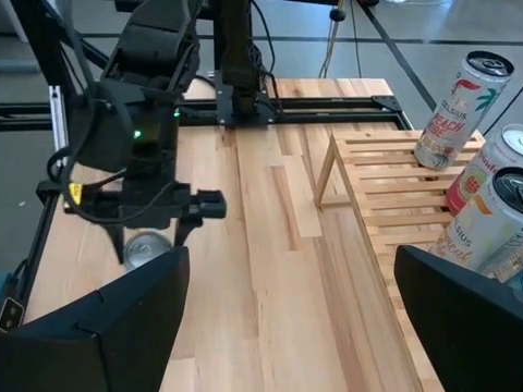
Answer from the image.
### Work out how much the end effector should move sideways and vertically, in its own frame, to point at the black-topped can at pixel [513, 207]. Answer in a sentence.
In the tool frame, pointing the fingers straight at the black-topped can at pixel [513, 207] calls for a shift of 0.185 metres right and 0.047 metres down.

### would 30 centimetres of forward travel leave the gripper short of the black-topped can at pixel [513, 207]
Nope.

